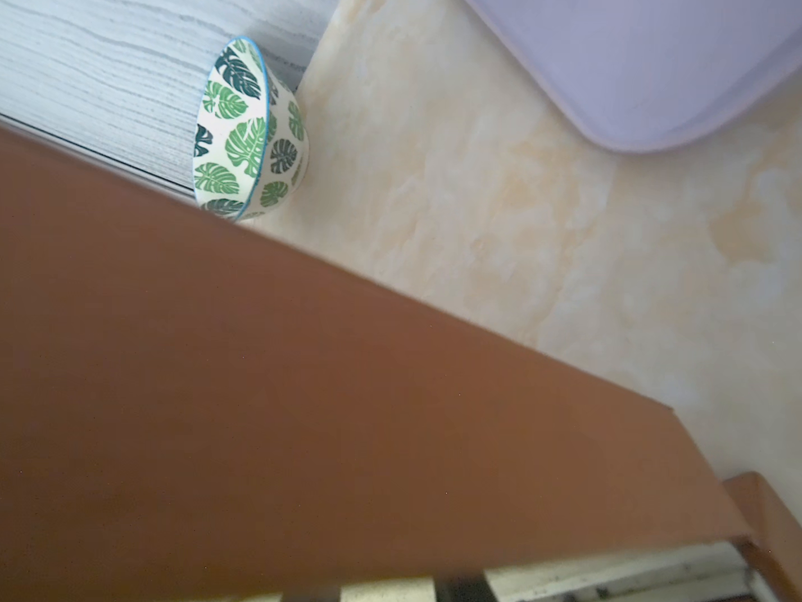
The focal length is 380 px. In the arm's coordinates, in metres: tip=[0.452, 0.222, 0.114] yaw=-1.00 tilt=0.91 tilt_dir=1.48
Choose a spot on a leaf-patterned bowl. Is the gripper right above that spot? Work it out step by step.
Leaf-patterned bowl: at (250, 115)
Going straight down, the gripper lands at: (548, 447)
Offset right in the image ≈ -0.220 m
Offset up in the image ≈ 0.207 m
Image right, in the arm's axes = (cos(yaw), sin(yaw)) = (cos(-1.00), sin(-1.00)) = (0.540, -0.841)
Image up, in the arm's axes = (-sin(yaw), cos(yaw)) = (0.841, 0.540)
Move = offset right · image right + offset up · image up = -0.220 · (0.540, -0.841) + 0.207 · (0.841, 0.540) = (0.055, 0.297) m
Goal = tip + move = (0.452, 0.222) + (0.055, 0.297) = (0.507, 0.519) m
Distance to move = √(0.055² + 0.297²) = 0.302 m
Lined up (within 0.02 m)? 0.302 ≥ 0.02, so no
